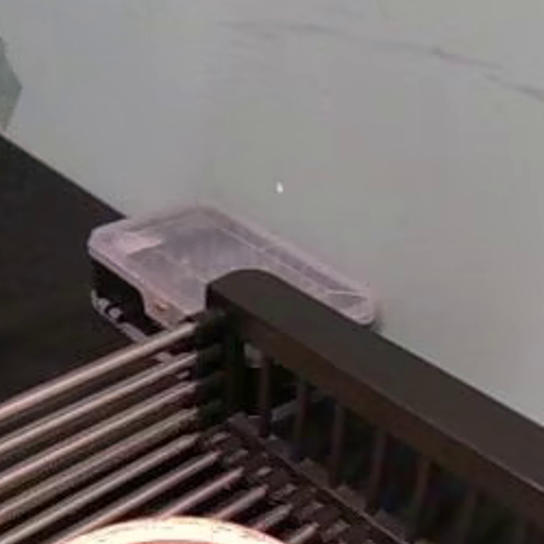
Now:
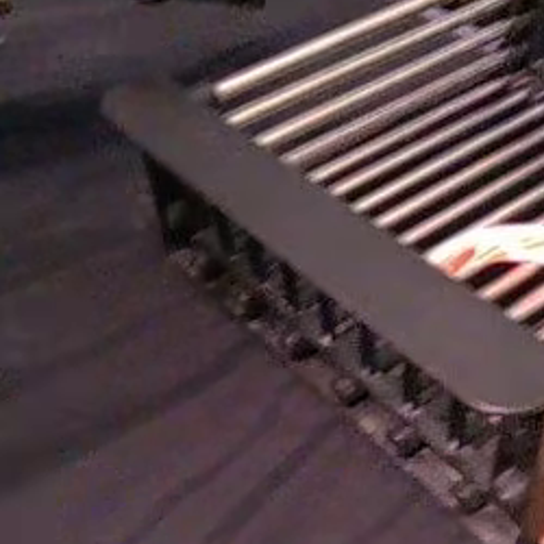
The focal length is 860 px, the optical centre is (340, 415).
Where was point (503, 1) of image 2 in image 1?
[184, 364]
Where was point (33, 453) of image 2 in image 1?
out of view
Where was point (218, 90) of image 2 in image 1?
out of view
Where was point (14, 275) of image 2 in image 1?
out of view
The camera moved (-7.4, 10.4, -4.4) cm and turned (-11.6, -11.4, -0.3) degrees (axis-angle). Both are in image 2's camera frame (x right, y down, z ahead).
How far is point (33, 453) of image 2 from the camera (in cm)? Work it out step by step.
In image 1: out of view, so can't triangulate
Estimated depth ≈ 32.2 cm
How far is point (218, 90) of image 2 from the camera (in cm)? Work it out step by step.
In image 1: out of view, so can't triangulate
Estimated depth ≈ 34.1 cm
